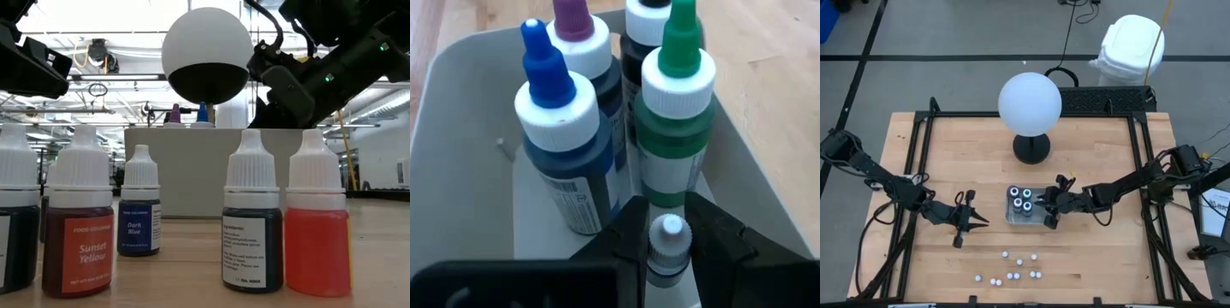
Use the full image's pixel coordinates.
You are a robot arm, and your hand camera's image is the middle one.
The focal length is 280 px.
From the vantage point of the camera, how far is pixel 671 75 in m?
0.093

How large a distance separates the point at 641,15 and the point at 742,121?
0.127m

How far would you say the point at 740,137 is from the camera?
0.128m

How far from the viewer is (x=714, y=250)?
0.225ft

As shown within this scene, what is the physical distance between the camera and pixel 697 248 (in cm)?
8.3

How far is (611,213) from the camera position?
14.5cm

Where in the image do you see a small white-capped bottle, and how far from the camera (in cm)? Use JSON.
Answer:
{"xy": [668, 239], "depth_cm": 8.1}

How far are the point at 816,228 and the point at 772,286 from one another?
0.487 feet

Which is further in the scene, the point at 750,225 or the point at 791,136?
the point at 791,136

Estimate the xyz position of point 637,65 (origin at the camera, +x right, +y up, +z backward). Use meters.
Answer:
(0.011, 0.041, -0.129)

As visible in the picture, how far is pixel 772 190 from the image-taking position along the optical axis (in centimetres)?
11.0

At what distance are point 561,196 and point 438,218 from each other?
46 millimetres

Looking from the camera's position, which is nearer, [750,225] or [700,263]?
[700,263]

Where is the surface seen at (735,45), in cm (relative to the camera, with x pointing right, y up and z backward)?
(11.7, 10.5, -25.8)

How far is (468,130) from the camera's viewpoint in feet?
0.495

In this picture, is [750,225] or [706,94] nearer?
[706,94]

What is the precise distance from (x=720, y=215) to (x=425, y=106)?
0.125 m

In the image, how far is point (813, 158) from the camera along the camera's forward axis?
182 mm
